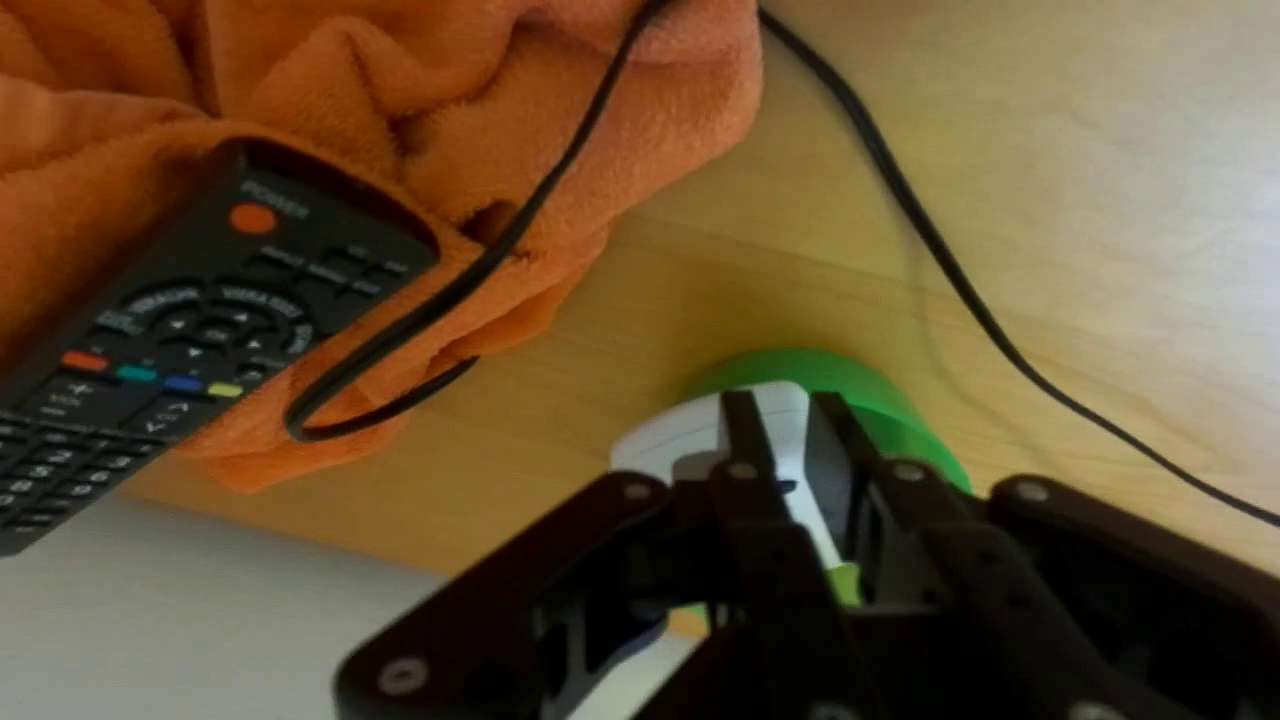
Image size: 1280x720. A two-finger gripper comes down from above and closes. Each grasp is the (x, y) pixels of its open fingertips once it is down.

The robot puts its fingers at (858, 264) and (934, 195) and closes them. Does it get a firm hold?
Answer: No

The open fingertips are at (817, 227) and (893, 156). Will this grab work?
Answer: No

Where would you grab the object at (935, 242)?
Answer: [[960, 350], [1034, 305]]

